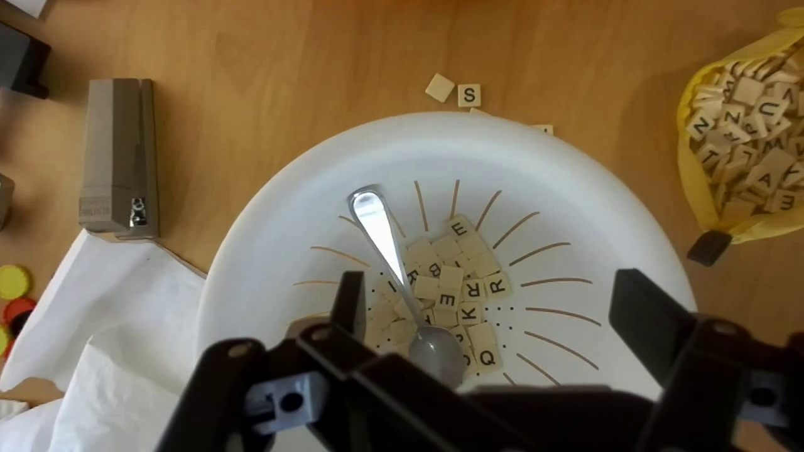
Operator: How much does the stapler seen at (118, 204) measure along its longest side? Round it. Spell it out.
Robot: Thirteen centimetres
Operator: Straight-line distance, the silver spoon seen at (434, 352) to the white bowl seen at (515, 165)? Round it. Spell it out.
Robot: Seventeen centimetres
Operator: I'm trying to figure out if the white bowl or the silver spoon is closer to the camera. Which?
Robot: The white bowl
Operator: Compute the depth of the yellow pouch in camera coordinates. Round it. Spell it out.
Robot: Thirty-three centimetres
